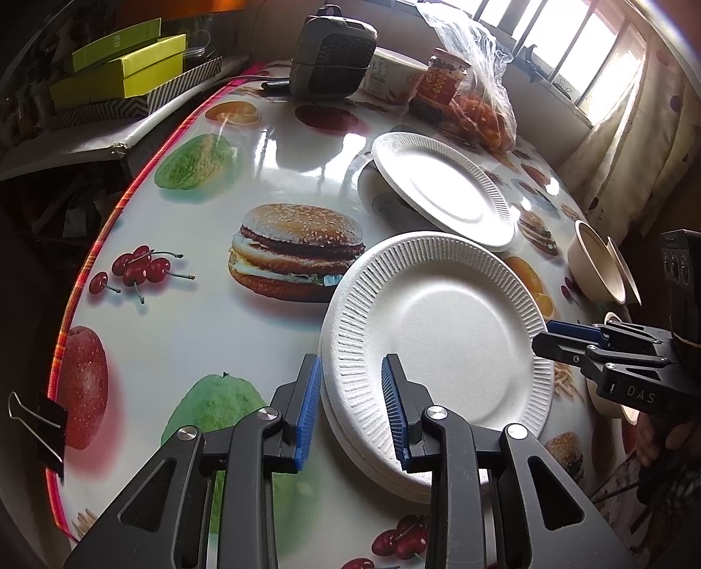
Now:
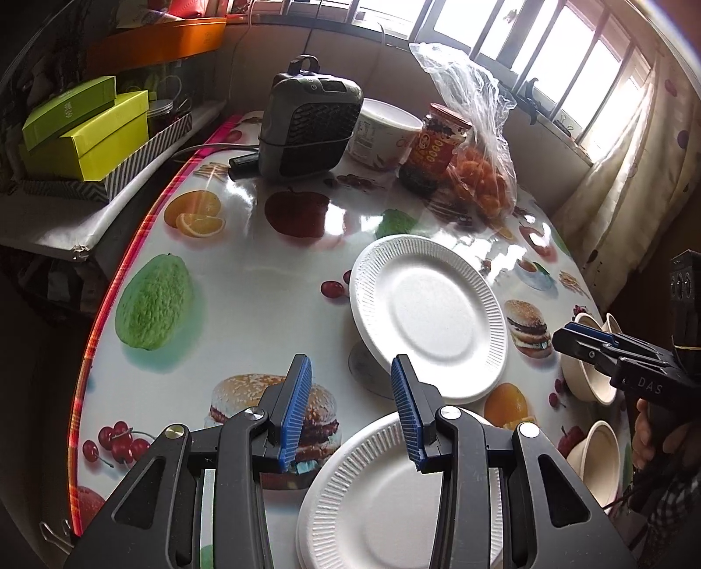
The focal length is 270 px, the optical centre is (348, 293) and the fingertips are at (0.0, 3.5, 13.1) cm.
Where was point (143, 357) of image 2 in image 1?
[179, 195]
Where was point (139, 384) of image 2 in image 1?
[171, 213]
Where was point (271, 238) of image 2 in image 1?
[302, 128]
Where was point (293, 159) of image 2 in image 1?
[319, 80]
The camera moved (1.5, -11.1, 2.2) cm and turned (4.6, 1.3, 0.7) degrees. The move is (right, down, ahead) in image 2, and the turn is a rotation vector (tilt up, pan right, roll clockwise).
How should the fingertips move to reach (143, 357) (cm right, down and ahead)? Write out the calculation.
Same point in image 1: (179, 195)
Lens distortion: too large to triangulate
Depth by eye ≈ 15.6 cm
Right of the camera ≈ -15.5 cm
Down from the camera ≈ 4.8 cm
Offset = (right, down, depth) - fingertips = (-15.5, 4.8, 15.6) - (0.0, 3.5, 13.1) = (-15.5, 1.3, 2.5) cm
Would the fingertips close on that exact spot? no
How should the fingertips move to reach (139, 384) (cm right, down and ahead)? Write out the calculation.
Same point in image 1: (171, 213)
Lens distortion: too large to triangulate
Depth by eye ≈ 14.5 cm
Right of the camera ≈ -15.3 cm
Down from the camera ≈ 6.7 cm
Offset = (right, down, depth) - fingertips = (-15.3, 6.7, 14.5) - (0.0, 3.5, 13.1) = (-15.3, 3.2, 1.4) cm
Would the fingertips close on that exact spot? no
